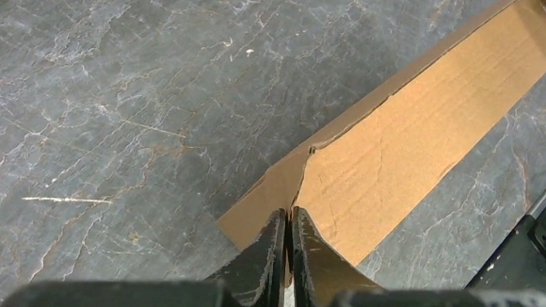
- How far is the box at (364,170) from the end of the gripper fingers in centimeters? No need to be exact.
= 6
